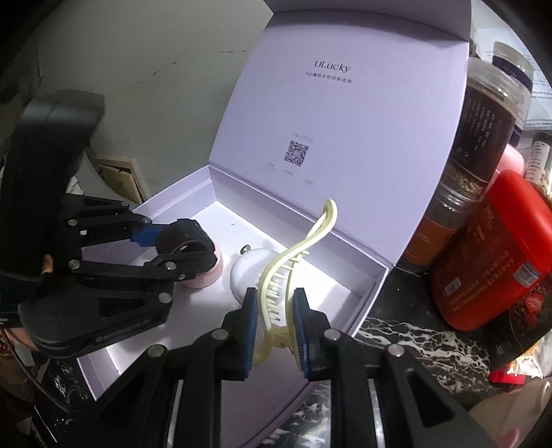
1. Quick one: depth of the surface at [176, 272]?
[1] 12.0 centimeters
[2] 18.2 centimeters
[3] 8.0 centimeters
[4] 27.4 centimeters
1
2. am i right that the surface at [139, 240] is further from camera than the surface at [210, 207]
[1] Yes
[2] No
2
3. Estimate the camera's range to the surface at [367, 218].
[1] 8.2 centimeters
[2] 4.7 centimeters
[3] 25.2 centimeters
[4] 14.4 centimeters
4
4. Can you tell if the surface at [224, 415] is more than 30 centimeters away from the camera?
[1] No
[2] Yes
1
